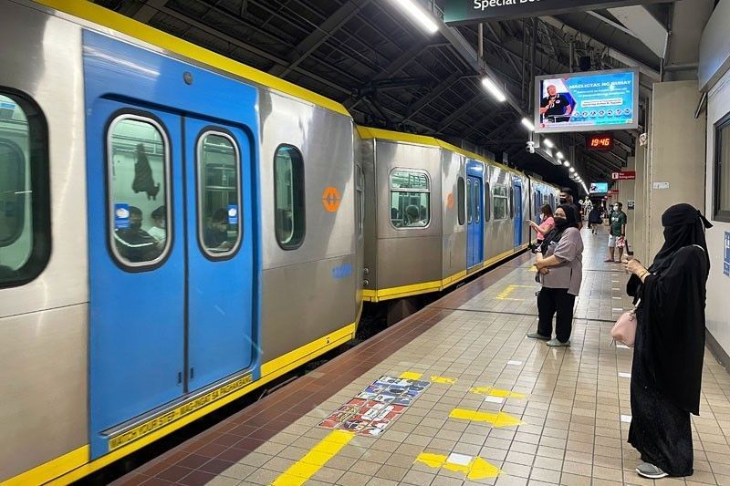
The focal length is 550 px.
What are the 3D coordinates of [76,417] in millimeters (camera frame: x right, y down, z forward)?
(-1492, 900, 2848)

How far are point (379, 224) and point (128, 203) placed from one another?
5.24m

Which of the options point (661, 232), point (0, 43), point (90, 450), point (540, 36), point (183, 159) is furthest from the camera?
point (540, 36)

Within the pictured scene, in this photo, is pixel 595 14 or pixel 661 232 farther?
pixel 595 14

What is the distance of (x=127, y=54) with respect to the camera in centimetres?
318

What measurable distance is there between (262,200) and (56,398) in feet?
6.98

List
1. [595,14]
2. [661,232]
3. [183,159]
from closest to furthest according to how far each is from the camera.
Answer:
[183,159]
[661,232]
[595,14]

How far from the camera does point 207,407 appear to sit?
3881 millimetres

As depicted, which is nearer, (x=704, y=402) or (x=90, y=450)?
(x=90, y=450)

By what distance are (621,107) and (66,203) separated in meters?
11.3

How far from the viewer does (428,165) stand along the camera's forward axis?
9117 millimetres

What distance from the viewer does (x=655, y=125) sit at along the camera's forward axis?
28.1 ft

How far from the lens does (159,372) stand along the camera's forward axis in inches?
135

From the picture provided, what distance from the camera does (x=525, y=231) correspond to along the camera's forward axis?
19.9 m

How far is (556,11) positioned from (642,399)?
347 cm

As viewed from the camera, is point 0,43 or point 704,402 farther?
point 704,402

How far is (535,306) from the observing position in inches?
355

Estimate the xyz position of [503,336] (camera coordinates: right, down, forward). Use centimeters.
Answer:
(176, 120, 702)

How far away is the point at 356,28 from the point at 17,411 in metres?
9.99

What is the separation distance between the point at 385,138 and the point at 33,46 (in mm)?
5945

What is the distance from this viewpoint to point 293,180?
4.95m

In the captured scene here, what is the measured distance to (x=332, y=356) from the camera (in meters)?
6.70

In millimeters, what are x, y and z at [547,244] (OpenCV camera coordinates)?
(2231, 22, 6723)
